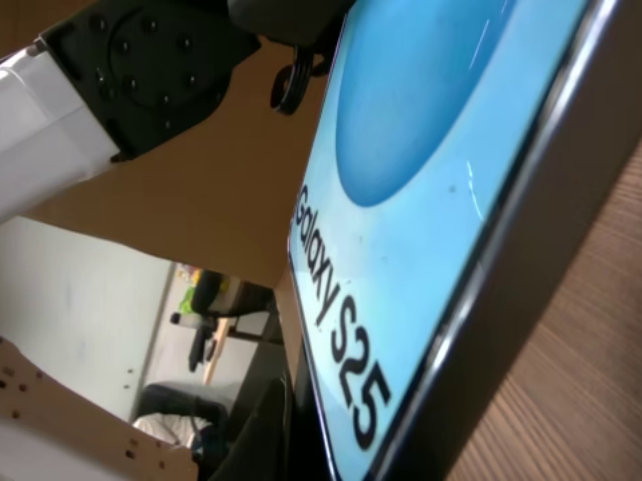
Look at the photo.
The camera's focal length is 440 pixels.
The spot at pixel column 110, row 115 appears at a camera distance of 0.180 m.
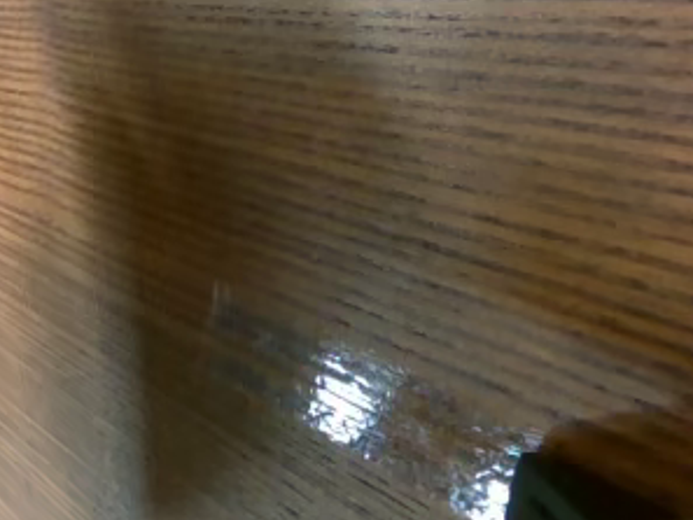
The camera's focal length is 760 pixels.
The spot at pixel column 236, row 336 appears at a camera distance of 0.134 m.
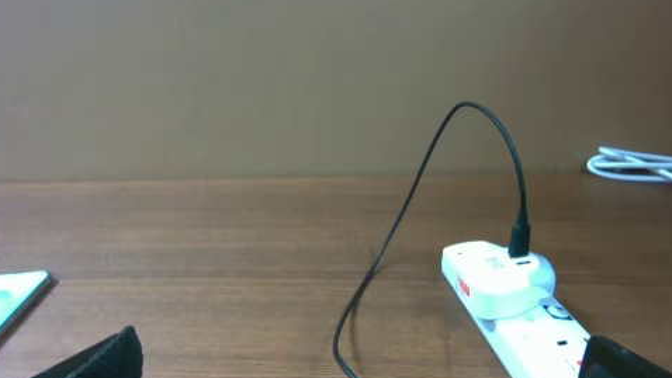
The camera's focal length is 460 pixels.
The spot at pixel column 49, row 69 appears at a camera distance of 0.594 m.
